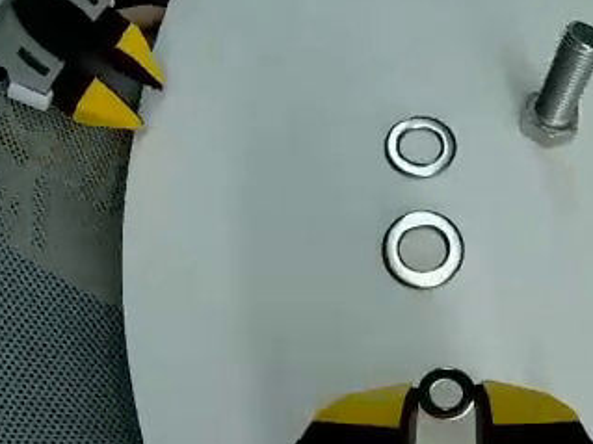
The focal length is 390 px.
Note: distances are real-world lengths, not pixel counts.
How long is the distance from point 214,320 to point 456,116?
0.524ft

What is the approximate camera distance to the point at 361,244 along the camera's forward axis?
0.577 feet

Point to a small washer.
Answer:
(447, 394)

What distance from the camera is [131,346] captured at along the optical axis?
19.4 cm

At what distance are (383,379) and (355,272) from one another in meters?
0.049

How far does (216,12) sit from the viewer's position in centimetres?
28.6

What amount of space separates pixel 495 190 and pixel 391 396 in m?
0.116

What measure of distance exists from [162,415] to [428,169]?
0.597ft

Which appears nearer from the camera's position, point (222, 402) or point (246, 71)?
point (222, 402)

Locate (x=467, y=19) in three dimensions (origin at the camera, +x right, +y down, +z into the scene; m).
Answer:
(0.102, -0.134, 0.214)

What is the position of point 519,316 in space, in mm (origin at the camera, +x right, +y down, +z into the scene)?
(91, 41, 142)

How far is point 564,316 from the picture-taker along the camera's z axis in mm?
135

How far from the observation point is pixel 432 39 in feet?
0.699

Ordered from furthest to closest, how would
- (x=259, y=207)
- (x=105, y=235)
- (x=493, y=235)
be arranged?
1. (x=105, y=235)
2. (x=259, y=207)
3. (x=493, y=235)

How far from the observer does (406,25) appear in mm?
223

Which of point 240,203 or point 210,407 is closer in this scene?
point 210,407

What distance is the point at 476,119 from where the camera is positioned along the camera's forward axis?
183 millimetres

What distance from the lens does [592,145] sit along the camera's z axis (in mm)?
158
